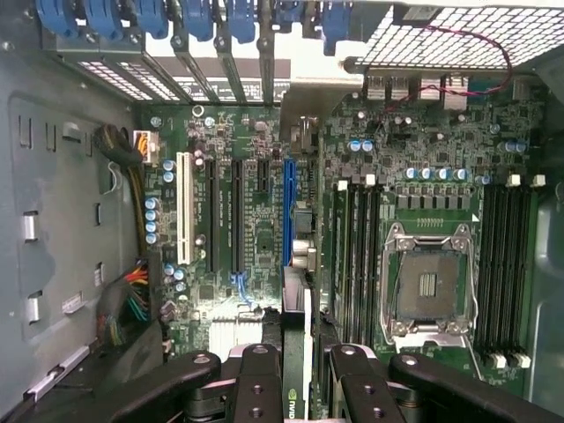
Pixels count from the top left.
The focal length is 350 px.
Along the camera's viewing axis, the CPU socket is 0.287 meters out.
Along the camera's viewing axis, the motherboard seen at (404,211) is 0.282 meters out.
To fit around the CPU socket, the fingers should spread 0.078 meters.
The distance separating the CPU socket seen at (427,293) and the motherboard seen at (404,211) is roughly 0.072 meters.
